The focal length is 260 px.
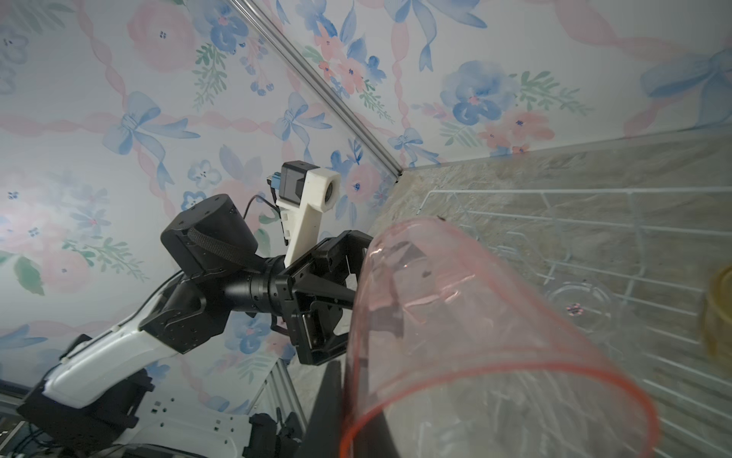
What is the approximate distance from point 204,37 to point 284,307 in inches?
29.98

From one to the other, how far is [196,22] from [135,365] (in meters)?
0.737

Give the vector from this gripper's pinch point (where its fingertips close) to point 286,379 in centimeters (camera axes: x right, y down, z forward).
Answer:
(-17.1, 35.4, 64.3)

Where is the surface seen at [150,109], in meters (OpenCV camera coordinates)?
(-0.468, -0.267, 0.614)

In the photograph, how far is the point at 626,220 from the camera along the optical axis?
34.5 cm

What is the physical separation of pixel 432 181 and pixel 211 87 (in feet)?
2.100

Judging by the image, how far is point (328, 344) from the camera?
0.196 metres

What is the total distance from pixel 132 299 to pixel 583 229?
0.936 metres

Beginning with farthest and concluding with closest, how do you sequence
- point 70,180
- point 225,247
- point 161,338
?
point 70,180
point 161,338
point 225,247

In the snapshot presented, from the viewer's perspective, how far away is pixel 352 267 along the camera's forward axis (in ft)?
0.970

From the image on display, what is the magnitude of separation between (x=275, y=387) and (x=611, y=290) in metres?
0.784

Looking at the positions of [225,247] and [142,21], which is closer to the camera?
[225,247]

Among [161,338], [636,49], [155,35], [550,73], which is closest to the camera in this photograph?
[161,338]

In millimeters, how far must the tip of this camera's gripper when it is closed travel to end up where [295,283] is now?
105

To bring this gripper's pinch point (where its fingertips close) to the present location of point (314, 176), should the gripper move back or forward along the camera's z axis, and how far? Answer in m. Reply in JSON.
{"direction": "forward", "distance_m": 0.115}

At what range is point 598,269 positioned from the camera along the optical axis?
0.340 meters

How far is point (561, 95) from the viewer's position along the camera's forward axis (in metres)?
0.436

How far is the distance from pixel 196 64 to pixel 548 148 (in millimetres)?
831

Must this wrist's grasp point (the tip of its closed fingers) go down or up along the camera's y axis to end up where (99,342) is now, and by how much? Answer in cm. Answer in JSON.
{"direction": "down", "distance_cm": 8.0}

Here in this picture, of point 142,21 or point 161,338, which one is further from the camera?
point 142,21

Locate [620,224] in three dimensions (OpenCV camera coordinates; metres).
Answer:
(0.371, -0.005, 0.346)

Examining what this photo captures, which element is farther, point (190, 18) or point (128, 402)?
point (190, 18)

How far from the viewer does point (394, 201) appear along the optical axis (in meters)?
0.830

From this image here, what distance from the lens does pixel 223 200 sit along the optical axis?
0.825 ft

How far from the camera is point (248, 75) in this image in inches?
28.04

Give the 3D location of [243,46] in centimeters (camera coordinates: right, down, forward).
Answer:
(-27.9, -46.7, 70.2)

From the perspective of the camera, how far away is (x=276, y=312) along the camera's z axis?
256mm
